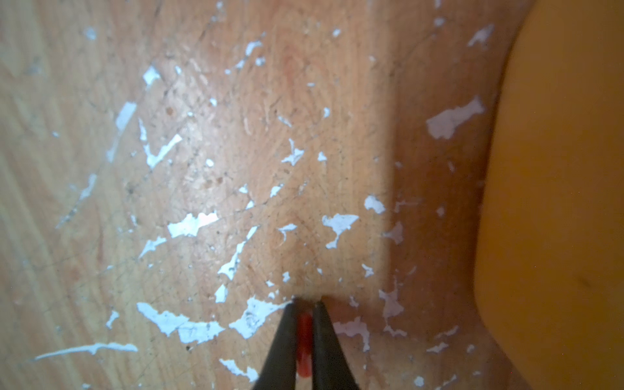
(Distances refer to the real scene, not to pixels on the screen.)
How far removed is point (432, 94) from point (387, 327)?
0.096 metres

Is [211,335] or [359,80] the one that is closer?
[359,80]

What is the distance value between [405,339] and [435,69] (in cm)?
11.1

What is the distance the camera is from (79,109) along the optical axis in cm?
7.7

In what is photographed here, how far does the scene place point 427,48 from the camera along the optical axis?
73 mm

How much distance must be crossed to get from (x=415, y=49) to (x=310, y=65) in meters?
0.035

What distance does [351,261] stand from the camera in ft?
0.308

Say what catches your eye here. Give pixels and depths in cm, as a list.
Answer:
- yellow tray (557, 202): 5.1 cm

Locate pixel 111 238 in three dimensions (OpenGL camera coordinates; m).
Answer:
(-0.080, -0.019, -0.090)

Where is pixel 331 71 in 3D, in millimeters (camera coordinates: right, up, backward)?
(9, 38, -74)

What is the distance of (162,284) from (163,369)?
0.157ft

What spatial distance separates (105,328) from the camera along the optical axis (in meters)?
0.102

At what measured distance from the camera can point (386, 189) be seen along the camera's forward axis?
86 millimetres

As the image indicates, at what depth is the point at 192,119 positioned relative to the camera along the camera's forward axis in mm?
78

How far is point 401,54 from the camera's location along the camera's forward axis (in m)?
0.073

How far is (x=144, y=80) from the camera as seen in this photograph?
0.074 meters

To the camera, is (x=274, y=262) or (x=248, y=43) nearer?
(x=248, y=43)
